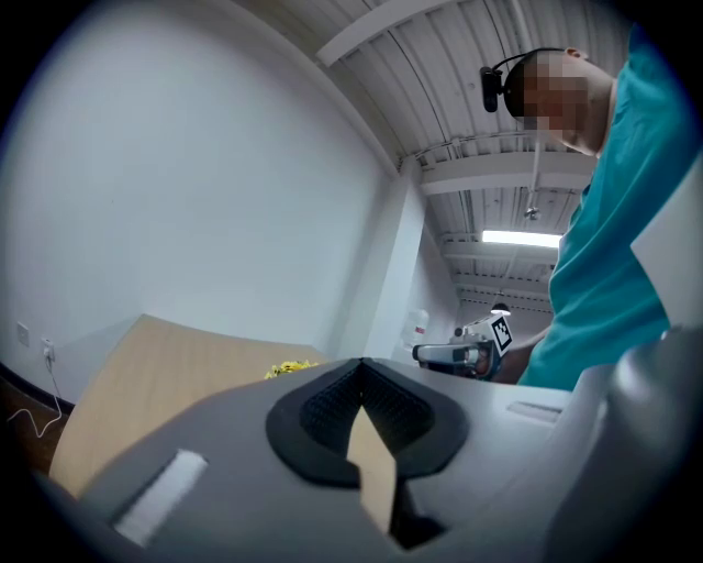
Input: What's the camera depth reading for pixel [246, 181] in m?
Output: Around 0.717m.
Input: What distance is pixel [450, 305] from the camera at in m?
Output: It's about 4.336m away.
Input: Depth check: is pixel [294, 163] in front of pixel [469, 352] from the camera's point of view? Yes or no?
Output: No
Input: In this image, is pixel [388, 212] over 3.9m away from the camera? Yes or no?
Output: No
